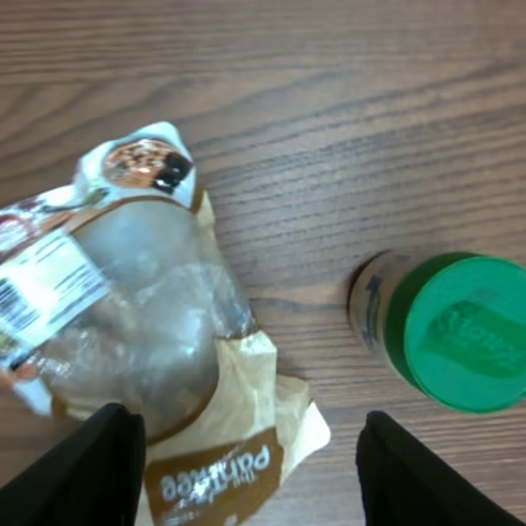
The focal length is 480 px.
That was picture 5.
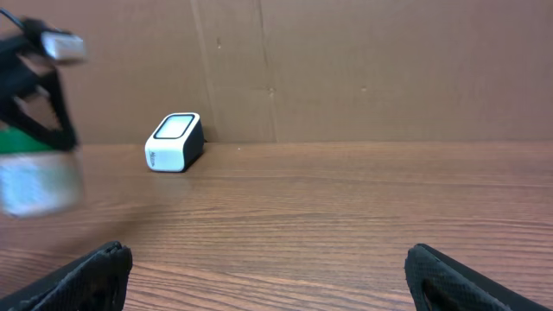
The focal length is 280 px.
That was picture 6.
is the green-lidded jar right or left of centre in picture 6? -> left
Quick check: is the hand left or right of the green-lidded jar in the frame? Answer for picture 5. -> left
